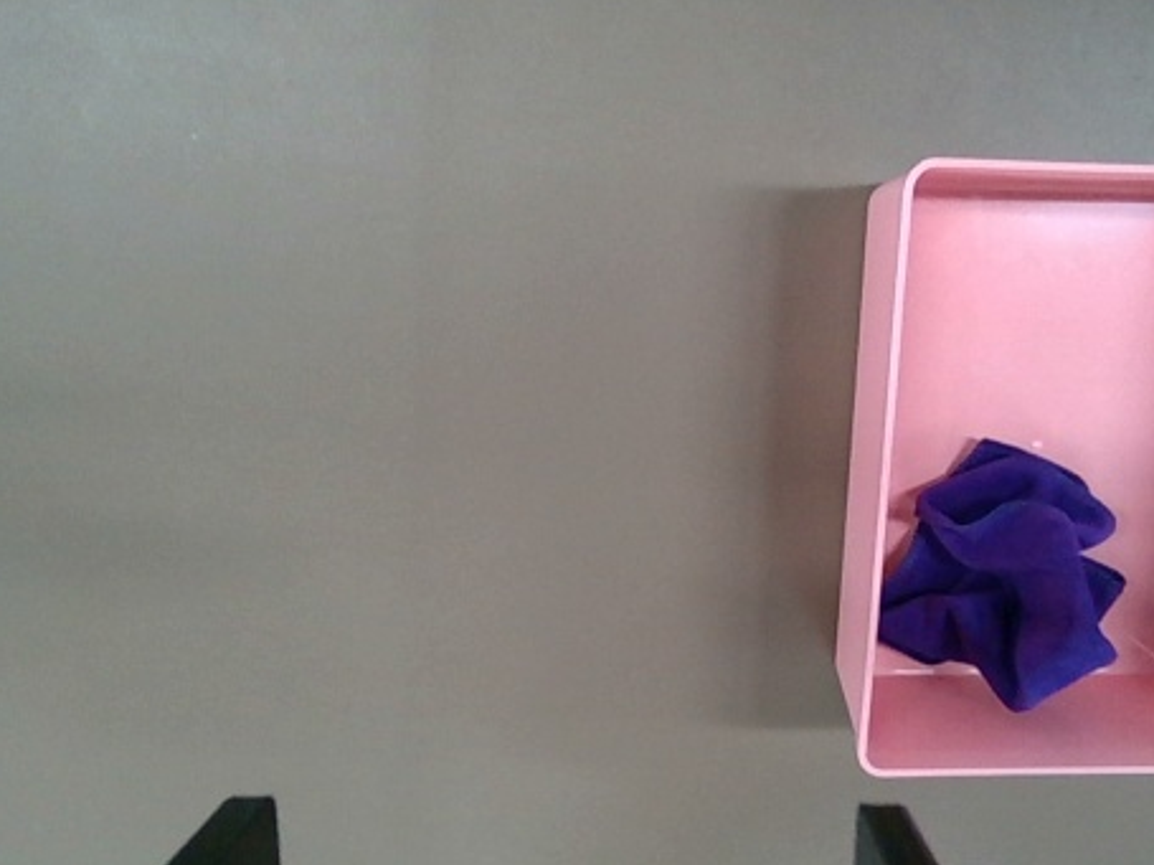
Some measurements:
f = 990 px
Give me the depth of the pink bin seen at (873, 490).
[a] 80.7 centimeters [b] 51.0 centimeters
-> [b] 51.0 centimeters
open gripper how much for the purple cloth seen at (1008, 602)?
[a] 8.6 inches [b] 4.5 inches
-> [b] 4.5 inches
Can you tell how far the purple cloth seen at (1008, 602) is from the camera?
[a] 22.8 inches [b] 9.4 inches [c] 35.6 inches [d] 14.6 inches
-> [a] 22.8 inches
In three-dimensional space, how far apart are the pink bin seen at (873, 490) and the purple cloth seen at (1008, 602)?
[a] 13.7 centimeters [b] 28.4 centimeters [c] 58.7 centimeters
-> [a] 13.7 centimeters
